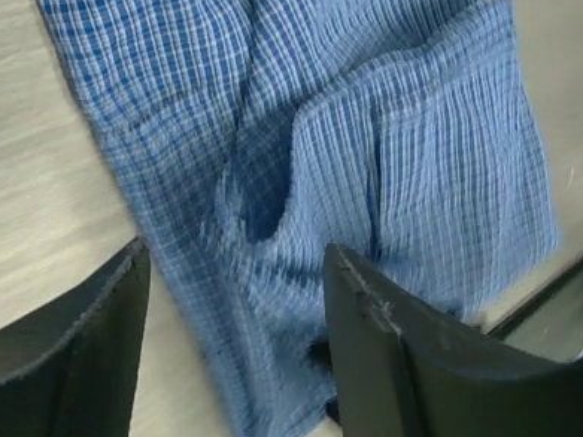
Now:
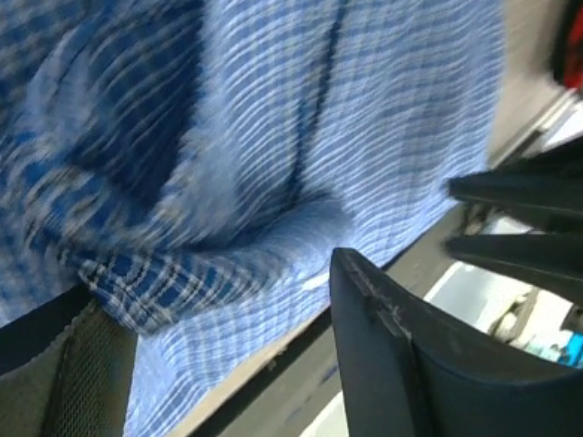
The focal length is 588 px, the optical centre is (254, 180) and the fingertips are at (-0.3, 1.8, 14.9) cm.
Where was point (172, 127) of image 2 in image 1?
[278, 210]
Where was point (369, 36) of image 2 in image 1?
[401, 154]
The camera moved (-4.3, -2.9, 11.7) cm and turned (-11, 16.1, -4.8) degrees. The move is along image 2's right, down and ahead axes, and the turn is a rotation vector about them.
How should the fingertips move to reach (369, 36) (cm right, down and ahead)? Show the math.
In image 1: (401, 154)
Lens distortion: small
With the camera's turn undone = (401, 154) rotated by (11, -16.1, 4.8) degrees = (240, 46)
Disparity in x = 240 − 369 = -129 px
Pixels from centre = 240 − 254 = -14 px
Depth = (focal length × move right − pixels from centre × move ahead) / disparity = (588 × (-4.3) − (-14) × 11.7) / (-129) = (-2528.4 − (-163.8)) / (-129) = -2364.6 / (-129) = 18.3 cm
Right of the camera = (x − centre x) × depth / focal length = (369 − 254) × 18.3 / 588 = 3.6 cm
Down from the camera = (y − centre y) × depth / focal length = (36 − 180) × 18.3 / 588 = -4.5 cm
From the fingertips = (right, down, depth) − fingertips = (3.6, -4.5, 18.3) − (-0.3, 1.8, 14.9) = (3.9, -6.3, 3.4) cm
Between the fingers? no
